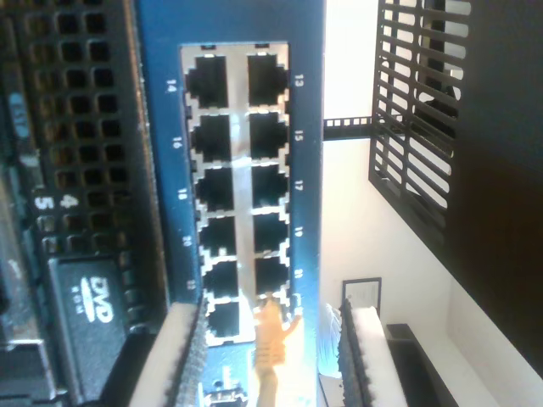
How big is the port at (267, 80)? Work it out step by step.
Real size ≈ 1.2 cm
Edge pixels: (267, 54), (268, 104)
Apparent size = √((268 - 267)² + (104 - 54)²) = 50 px
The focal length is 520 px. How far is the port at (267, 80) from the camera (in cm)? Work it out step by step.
Distance = focal length · real size / apparent size = 520 · 1.2 / 50 = 12.5 cm
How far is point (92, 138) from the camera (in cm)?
11.6
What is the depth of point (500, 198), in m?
0.33
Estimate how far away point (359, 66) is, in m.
2.65
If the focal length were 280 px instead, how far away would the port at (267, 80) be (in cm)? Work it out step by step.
Distance = focal length · real size / apparent size = 280 · 1.2 / 50 = 6.7 cm
